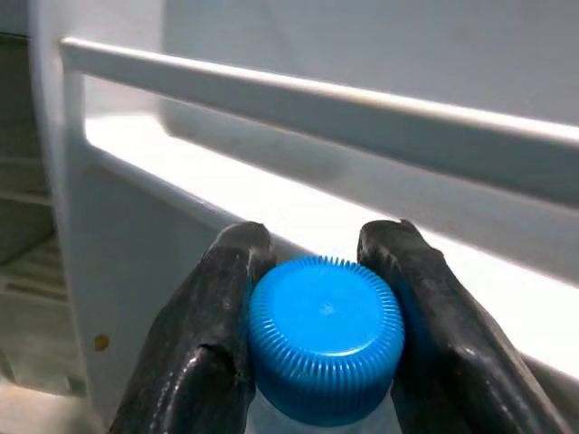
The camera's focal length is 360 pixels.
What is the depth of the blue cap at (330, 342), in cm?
6.5
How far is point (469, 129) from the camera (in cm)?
9.0
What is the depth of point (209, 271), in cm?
6.8
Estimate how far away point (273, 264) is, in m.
0.088
